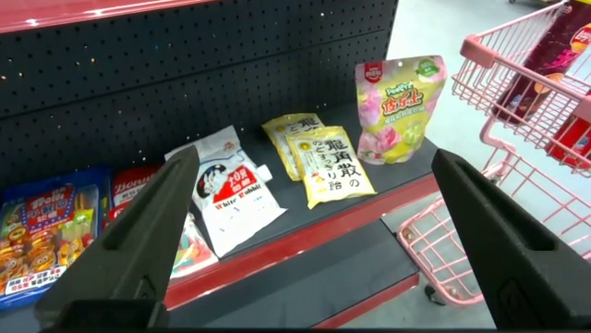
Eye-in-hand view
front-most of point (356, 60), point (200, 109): Point (200, 109).
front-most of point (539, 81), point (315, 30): Point (539, 81).
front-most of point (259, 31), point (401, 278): Point (259, 31).
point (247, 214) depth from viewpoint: 50.8 cm.
